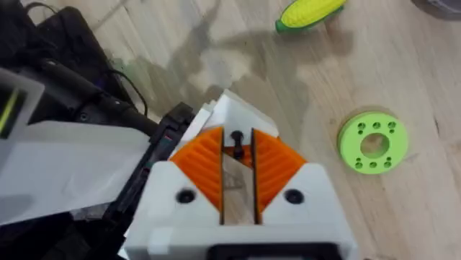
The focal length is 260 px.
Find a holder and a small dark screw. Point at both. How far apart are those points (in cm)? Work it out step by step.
Holder: at (348, 147), depth ~ 36.3 cm
Small dark screw: at (237, 139), depth ~ 19.7 cm
Offset in the image plane ~ 15.7 cm
Depth offset = 36.3 - 19.7 = 16.6 cm
Straight-line distance = sqrt(offset in the image plane**2 + depth offset**2) = sqrt(15.7**2 + 16.6**2) = 22.8 cm
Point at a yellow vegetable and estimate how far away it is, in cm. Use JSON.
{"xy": [310, 14], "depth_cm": 30.7}
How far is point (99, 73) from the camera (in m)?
0.370
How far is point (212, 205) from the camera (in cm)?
9.3
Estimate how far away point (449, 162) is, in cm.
37.4
